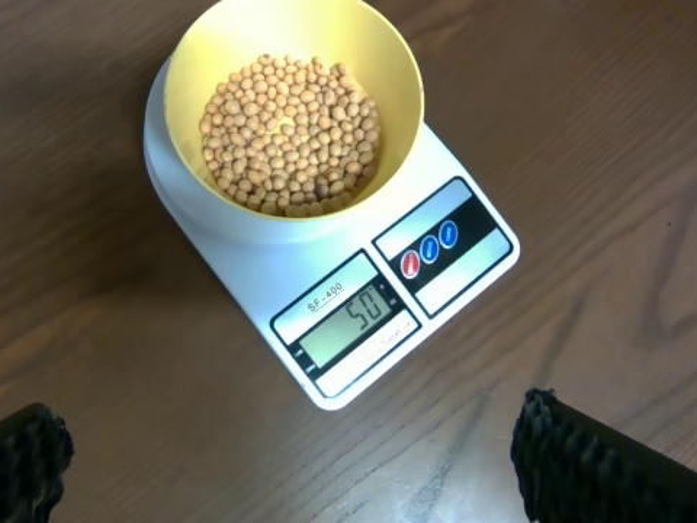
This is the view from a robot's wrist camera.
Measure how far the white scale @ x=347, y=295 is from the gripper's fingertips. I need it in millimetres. 171 mm
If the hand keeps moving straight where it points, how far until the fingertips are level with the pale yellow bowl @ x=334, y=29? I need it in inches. 7.9 in
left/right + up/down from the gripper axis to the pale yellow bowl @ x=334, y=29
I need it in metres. Right by 0.023 m and up by 0.073 m
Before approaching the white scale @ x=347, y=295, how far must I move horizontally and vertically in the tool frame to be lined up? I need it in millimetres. Right by 31 mm and down by 60 mm
